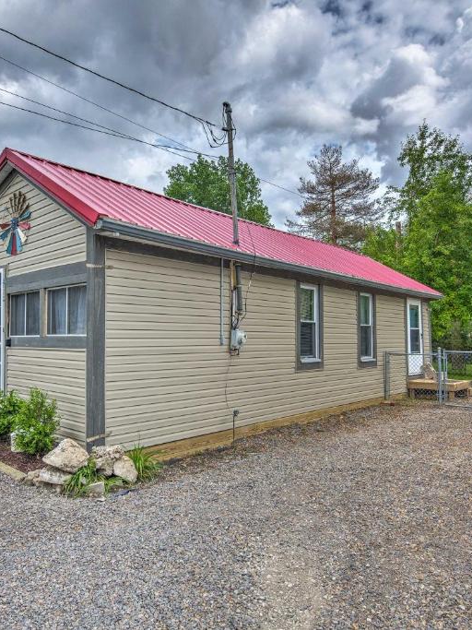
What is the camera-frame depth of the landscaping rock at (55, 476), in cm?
510.2
